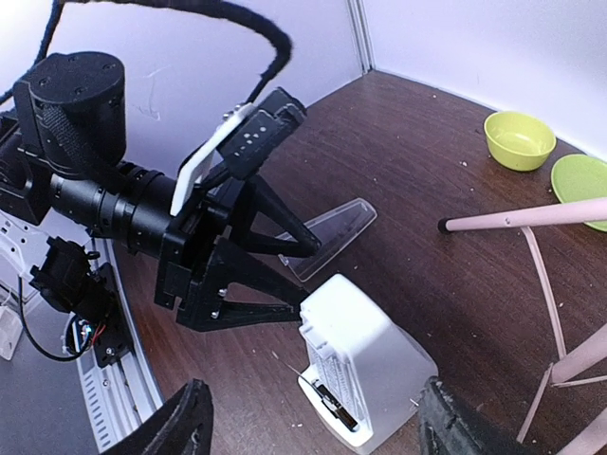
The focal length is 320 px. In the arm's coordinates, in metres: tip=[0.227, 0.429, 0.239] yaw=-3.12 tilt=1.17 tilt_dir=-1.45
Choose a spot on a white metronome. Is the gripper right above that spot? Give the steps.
White metronome: at (363, 379)
Where the gripper would land: (366, 436)
Offset right in the image ≈ 0.010 m
Offset up in the image ≈ 0.021 m
Image right, in the arm's axes = (cos(yaw), sin(yaw)) = (cos(-3.12), sin(-3.12)) = (-1.000, -0.022)
Image up, in the arm's axes = (-sin(yaw), cos(yaw)) = (0.022, -1.000)
Move = offset right * image right + offset up * image up = 0.010 * (-1.000, -0.022) + 0.021 * (0.022, -1.000) = (-0.010, -0.021) m
New position = tip + move = (0.227, 0.429) + (-0.010, -0.021) = (0.217, 0.408) m
Distance to move = sqrt((-0.010)^2 + (-0.021)^2) = 0.023 m
Lined up (within 0.02 m)? 0.023 >= 0.02, so no
